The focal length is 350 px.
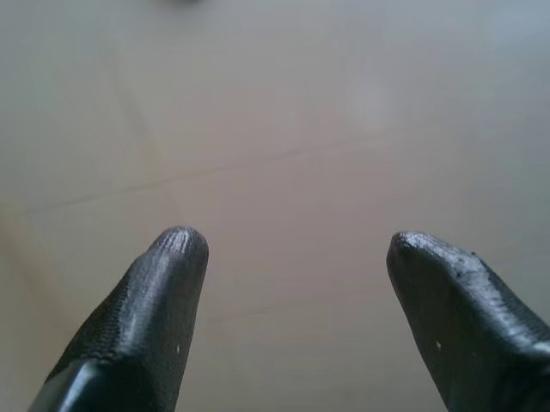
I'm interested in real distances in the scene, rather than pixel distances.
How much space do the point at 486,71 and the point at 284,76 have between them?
0.803ft

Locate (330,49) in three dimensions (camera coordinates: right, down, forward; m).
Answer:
(0.057, -0.170, 0.378)

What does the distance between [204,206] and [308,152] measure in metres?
0.150

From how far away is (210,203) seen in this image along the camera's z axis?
0.452 m

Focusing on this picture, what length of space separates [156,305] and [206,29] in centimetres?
35.4

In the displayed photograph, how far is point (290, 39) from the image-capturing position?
0.368 meters

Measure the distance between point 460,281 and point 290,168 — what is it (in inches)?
14.87

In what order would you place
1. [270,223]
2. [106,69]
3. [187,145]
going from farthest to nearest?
1. [270,223]
2. [187,145]
3. [106,69]

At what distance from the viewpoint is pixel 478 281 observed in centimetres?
6.8

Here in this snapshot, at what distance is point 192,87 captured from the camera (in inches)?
15.01

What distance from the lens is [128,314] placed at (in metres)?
0.061

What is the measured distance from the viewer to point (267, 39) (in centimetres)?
36.5

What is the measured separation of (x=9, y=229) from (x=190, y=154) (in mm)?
254

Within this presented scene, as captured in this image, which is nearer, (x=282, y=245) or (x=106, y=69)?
(x=106, y=69)

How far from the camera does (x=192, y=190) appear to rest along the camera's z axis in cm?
44.0

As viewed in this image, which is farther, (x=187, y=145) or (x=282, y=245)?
(x=282, y=245)

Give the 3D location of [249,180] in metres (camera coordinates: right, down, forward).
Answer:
(-0.036, -0.031, 0.443)

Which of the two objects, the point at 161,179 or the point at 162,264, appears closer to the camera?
the point at 162,264

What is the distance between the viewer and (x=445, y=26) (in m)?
0.382

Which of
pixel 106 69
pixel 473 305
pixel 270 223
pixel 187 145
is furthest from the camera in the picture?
pixel 270 223

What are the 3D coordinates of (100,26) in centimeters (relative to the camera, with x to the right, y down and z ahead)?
(-17.8, -17.9, 34.5)

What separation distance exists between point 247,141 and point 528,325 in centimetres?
38.0

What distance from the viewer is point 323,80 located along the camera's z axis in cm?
39.3
